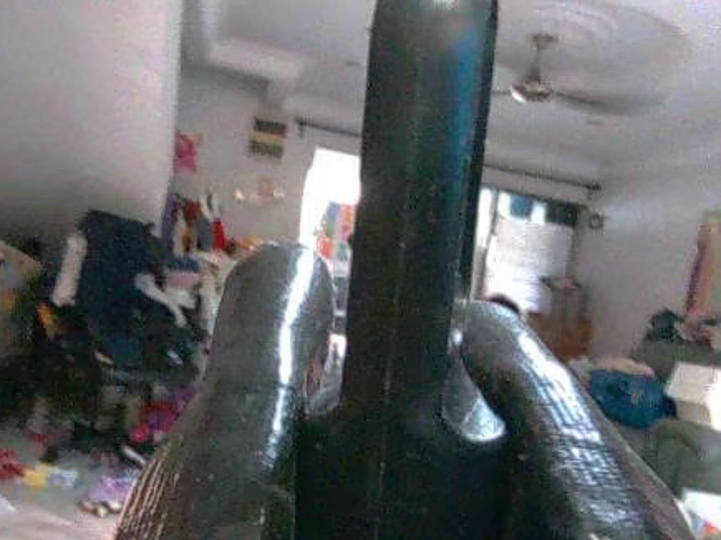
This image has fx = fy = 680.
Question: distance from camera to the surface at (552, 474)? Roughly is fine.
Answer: Approx. 6 centimeters.

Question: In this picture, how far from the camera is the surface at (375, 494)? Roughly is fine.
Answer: Approx. 7 centimeters.

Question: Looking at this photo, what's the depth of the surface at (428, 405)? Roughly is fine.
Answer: Approx. 7 centimeters.

